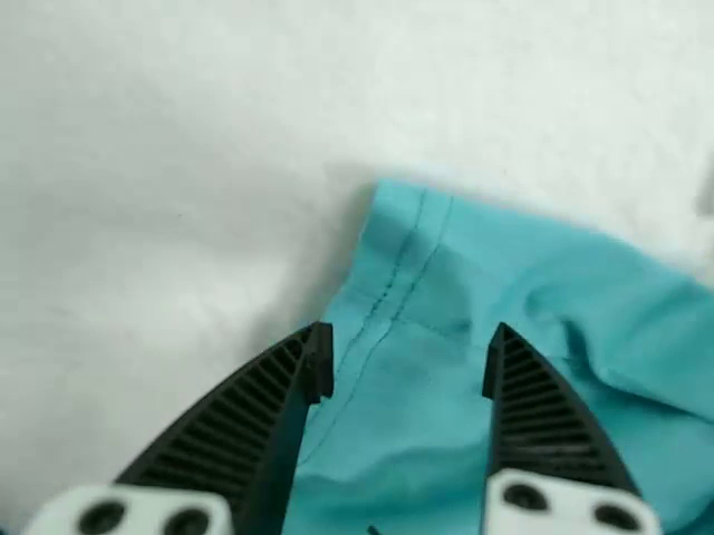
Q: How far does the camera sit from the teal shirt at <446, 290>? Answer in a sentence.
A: In this image, the depth of the teal shirt at <446, 290> is roughly 14.4 cm.
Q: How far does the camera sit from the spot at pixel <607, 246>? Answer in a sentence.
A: In this image, the depth of the spot at pixel <607, 246> is roughly 14.4 cm.
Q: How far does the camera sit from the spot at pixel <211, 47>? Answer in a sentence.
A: In this image, the depth of the spot at pixel <211, 47> is roughly 12.4 cm.
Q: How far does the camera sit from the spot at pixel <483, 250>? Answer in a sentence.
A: In this image, the depth of the spot at pixel <483, 250> is roughly 14.1 cm.
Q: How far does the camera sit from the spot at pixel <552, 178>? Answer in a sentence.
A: In this image, the depth of the spot at pixel <552, 178> is roughly 13.7 cm.
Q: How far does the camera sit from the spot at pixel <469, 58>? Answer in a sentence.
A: In this image, the depth of the spot at pixel <469, 58> is roughly 12.4 cm.
